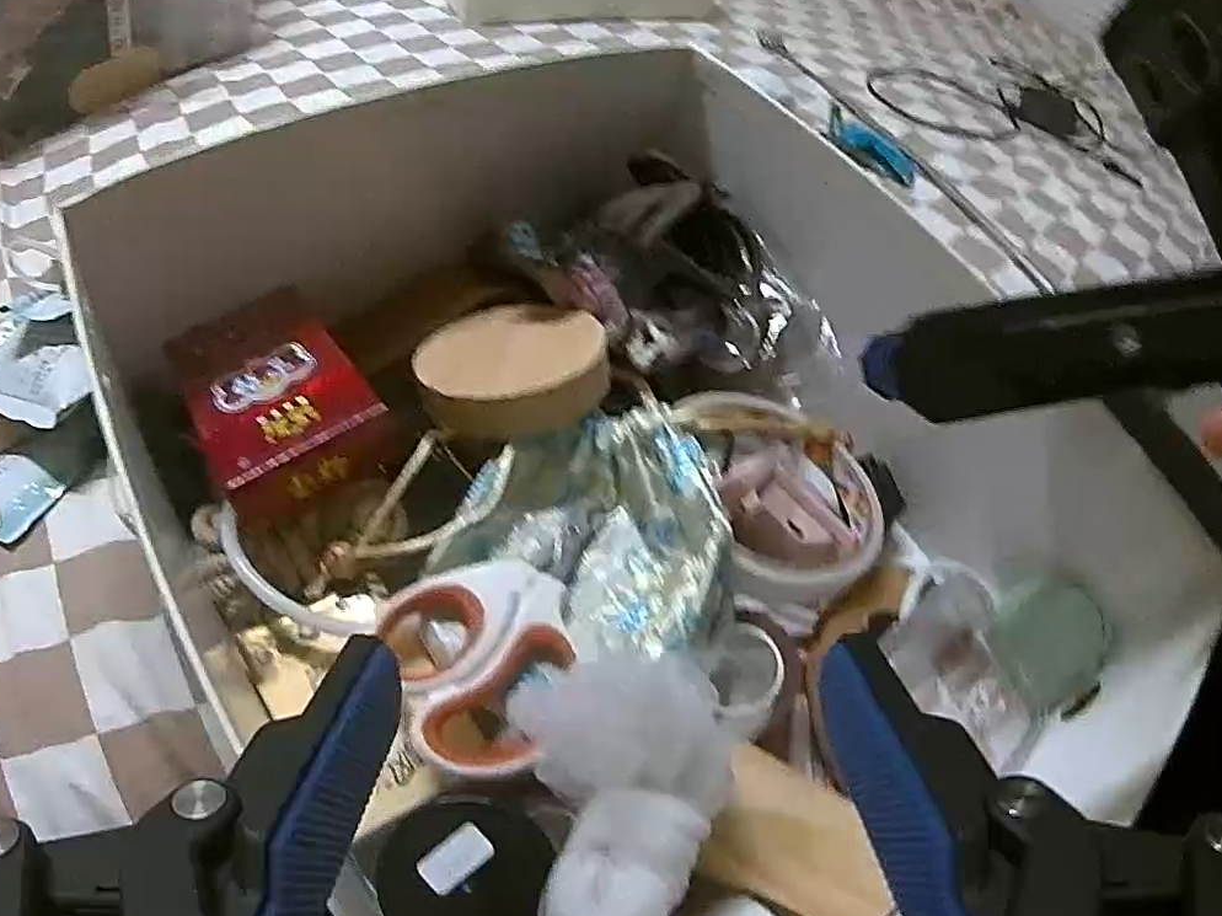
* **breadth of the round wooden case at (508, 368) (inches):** 2.5
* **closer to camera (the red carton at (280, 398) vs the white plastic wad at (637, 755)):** white plastic wad
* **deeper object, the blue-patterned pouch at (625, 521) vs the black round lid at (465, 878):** blue-patterned pouch
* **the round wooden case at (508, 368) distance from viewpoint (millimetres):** 247
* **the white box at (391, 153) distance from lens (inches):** 9.8
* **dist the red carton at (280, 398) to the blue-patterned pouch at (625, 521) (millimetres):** 118
